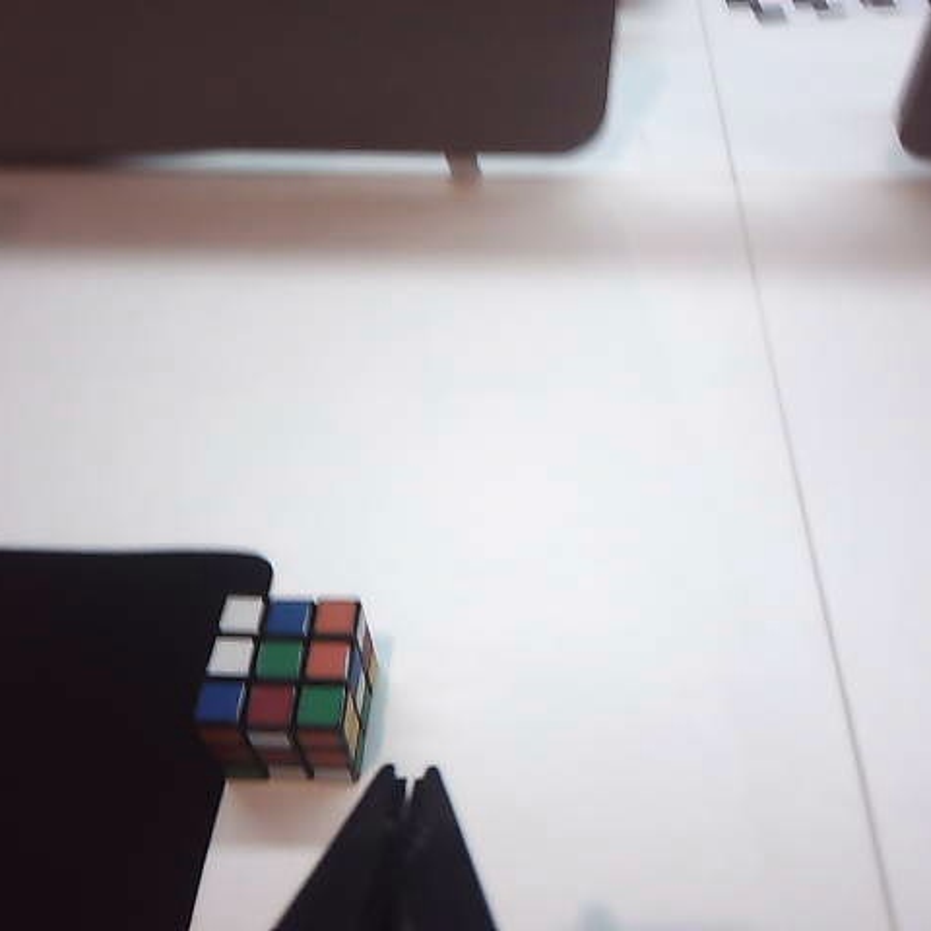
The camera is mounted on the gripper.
The forward distance from the fingertips along the approach axis to the cube at pixel [288, 683] is 18.0 cm.
To line up with the cube at pixel [288, 683], the gripper must shift left.
